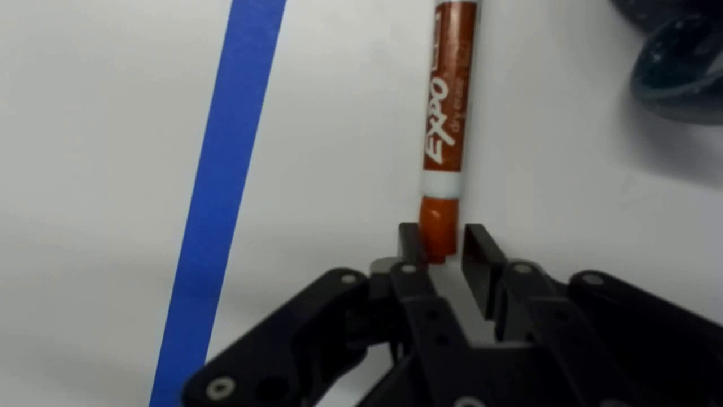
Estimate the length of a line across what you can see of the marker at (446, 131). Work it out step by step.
Actual size ≈ 1.6 cm
Endpoints: (425, 129), (465, 133)
Size in the image = sqrt((465 - 425)^2 + (133 - 129)^2) = 40 px
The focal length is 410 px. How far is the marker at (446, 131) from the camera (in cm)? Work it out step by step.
Distance = focal length * actual size / size in the image = 410 * 1.6 / 40 = 16.4 cm
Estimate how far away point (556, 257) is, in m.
0.181
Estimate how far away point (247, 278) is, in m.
0.198
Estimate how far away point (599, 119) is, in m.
0.173
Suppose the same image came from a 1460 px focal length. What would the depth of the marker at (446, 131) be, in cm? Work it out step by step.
Distance = focal length * actual size / size in the image = 1460 * 1.6 / 40 = 58.4 cm
